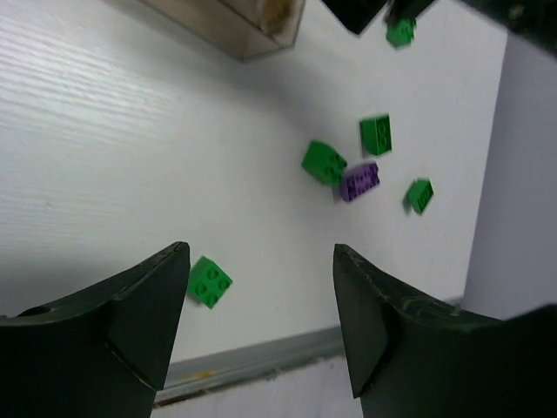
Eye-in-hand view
Query: Give me the depth of the green lego at (210,282).
a. 2.5 in
b. 5.4 in
c. 11.7 in
Result: c. 11.7 in
Query: Would you say the purple lego at (360,178) is less than 7 in from the gripper's fingertips?
a. No
b. Yes
Result: a. No
Query: How far from the tips of my gripper is the green brick at (374,130)?
a. 26.6 in
b. 56.7 in
c. 12.5 in
d. 5.9 in
Result: c. 12.5 in
Query: Is it a move to the right to line the TCP up with the green lego at (210,282)?
a. Yes
b. No
Result: b. No
